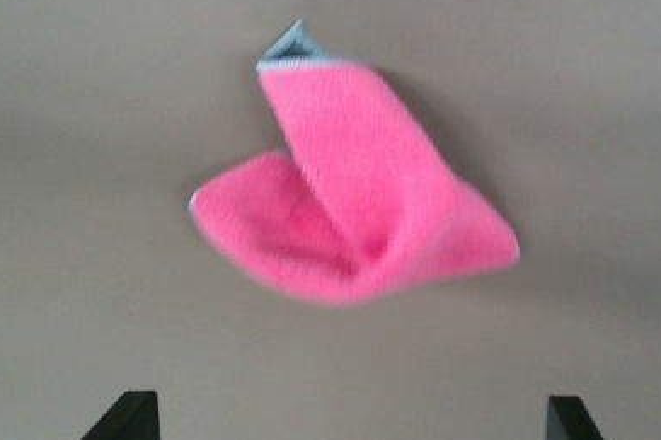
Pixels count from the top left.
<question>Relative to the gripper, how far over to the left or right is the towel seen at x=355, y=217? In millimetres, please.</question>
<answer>13 mm to the left</answer>
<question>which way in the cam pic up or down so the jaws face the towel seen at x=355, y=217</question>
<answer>up</answer>
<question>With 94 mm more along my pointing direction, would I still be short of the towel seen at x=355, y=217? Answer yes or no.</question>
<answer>yes</answer>
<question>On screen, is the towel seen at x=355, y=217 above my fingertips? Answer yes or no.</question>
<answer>yes</answer>
